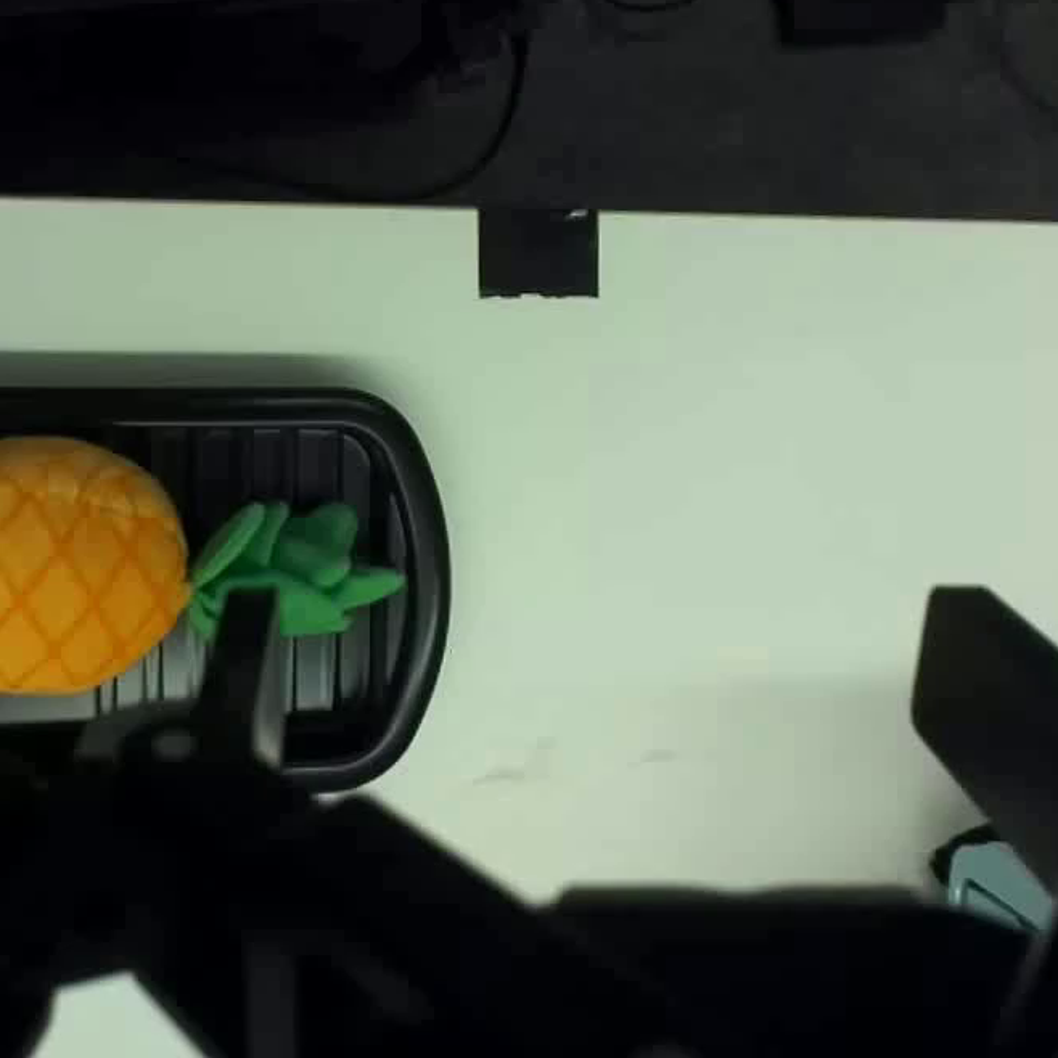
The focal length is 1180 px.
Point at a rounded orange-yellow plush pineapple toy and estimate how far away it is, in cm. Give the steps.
Location: (39, 545)
Edge pixels: (37, 438), (37, 693)
Apparent size = 693 - 438 = 255 px
True size: about 8.1 cm
Depth = focal length * true size / apparent size = 1180 * 8.1 / 255 = 37.5 cm
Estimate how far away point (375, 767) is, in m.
0.448
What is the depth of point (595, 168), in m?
1.192
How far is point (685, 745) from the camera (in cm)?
50.6
